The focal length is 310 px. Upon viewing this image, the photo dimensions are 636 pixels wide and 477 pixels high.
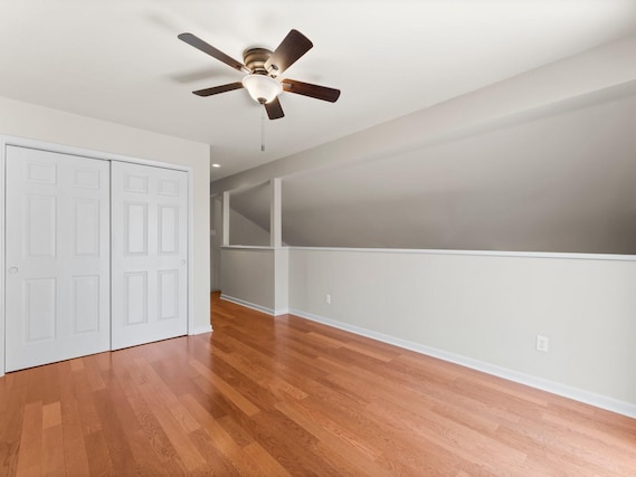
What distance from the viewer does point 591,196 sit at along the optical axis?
2.99m

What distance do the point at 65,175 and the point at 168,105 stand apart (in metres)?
1.23

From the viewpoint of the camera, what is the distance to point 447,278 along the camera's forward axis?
2.95 metres

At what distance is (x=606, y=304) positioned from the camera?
210 cm

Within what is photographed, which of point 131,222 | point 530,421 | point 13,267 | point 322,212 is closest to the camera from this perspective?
point 530,421

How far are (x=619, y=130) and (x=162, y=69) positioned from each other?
3451mm

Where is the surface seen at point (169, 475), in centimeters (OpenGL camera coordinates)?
(-73, -117, -156)

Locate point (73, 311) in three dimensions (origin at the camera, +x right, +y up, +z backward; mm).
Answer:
(-2346, -700, -3099)

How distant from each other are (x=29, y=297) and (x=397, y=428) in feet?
10.7

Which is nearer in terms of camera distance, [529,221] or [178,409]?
[178,409]

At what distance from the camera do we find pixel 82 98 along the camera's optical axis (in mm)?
2728

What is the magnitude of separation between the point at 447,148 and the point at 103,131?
137 inches

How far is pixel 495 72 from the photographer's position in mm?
2201

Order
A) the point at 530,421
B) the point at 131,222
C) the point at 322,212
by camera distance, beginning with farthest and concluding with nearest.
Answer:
the point at 322,212 → the point at 131,222 → the point at 530,421

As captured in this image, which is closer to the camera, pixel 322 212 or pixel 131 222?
pixel 131 222

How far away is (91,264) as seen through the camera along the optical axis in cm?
319

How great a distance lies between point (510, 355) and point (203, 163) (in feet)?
12.6

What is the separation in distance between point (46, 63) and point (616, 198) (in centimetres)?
493

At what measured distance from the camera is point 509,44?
1894mm

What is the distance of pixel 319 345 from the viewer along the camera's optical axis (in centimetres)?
335

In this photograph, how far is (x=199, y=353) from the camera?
3.17 m

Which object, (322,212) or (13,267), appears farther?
(322,212)

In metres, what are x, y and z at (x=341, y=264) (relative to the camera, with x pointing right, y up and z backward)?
(0.31, -0.33, -4.00)
